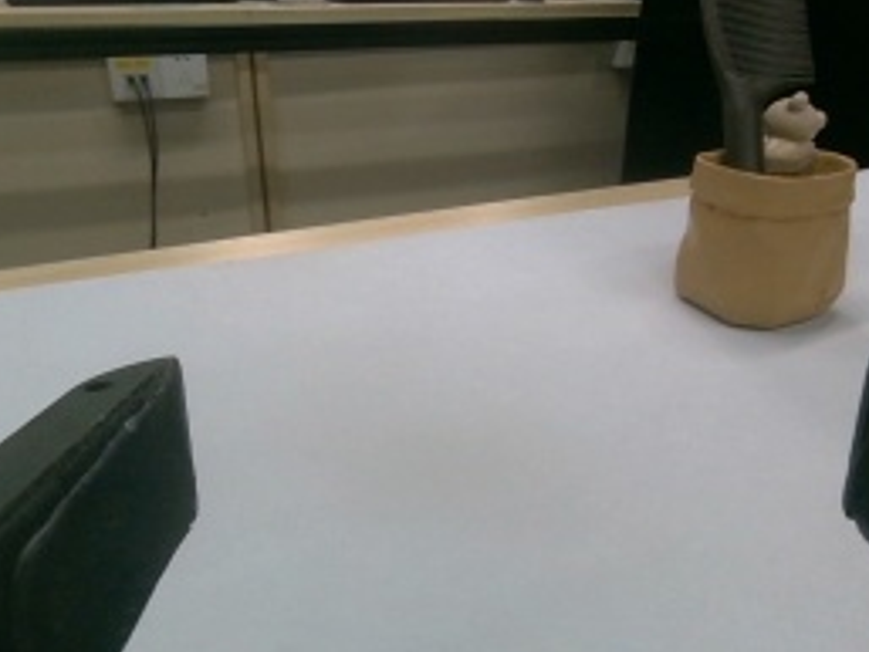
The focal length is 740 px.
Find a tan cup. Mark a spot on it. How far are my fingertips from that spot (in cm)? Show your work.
Where the fingertips would meet: pixel (509, 389), depth ≈ 11.4 cm
Tan cup: pixel (762, 255), depth ≈ 34.7 cm
Ahead = object depth - fingertip depth = 34.7 - 11.4 = 23.3 cm
Right of the fingertips ≈ 14.0 cm
Down from the fingertips ≈ -4.8 cm
Total distance = √(ahead² + right² + down²) = √(23.3² + 14.0² + (-4.8)²) = 27.6 cm
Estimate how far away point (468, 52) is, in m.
1.585
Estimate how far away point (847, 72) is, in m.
1.109
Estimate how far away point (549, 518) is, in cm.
24.4
